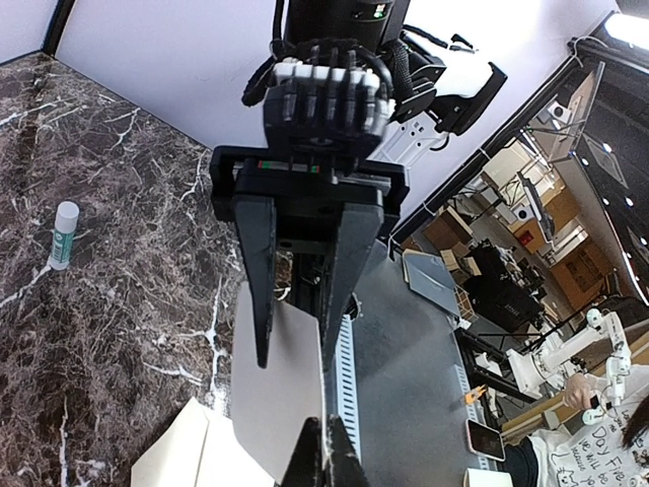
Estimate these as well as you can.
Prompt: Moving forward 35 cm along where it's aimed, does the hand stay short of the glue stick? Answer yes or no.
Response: no

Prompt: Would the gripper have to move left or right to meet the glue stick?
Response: left

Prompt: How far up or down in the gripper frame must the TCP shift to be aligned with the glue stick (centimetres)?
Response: 0.4 up

